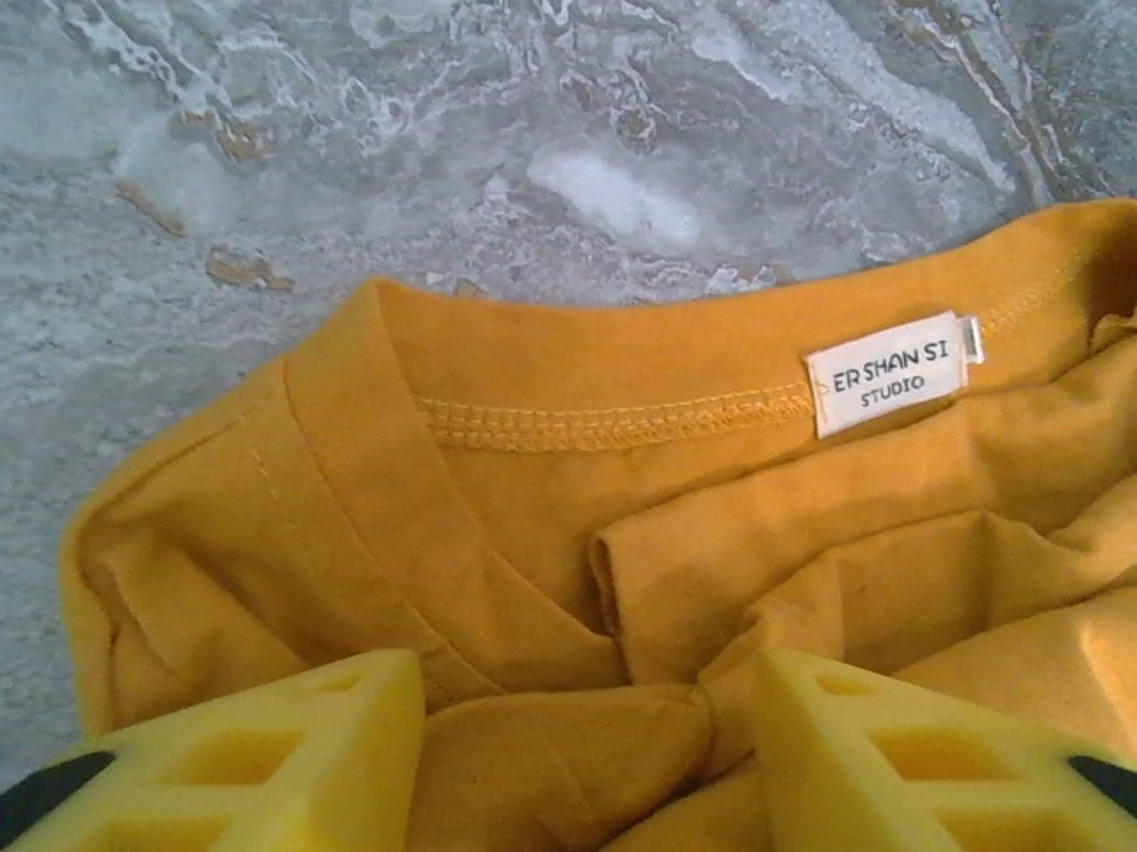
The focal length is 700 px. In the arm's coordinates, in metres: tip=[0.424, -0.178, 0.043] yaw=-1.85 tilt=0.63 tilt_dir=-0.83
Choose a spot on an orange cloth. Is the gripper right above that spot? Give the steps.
Orange cloth: at (578, 504)
Where the gripper would land: (550, 661)
Offset right in the image ≈ 0.006 m
Offset up in the image ≈ 0.023 m
Image right, in the arm's axes = (cos(yaw), sin(yaw)) = (cos(-1.85), sin(-1.85)) = (-0.276, -0.961)
Image up, in the arm's axes = (-sin(yaw), cos(yaw)) = (0.961, -0.276)
Move = offset right × image right + offset up × image up = 0.006 × (-0.276, -0.961) + 0.023 × (0.961, -0.276) = (0.020, -0.012) m
Goal = tip + move = (0.424, -0.178) + (0.020, -0.012) = (0.444, -0.190) m
Distance to move = √(0.020² + (-0.012)²) = 0.023 m
Lined up (within 0.02 m)? 0.023 ≥ 0.02, so no
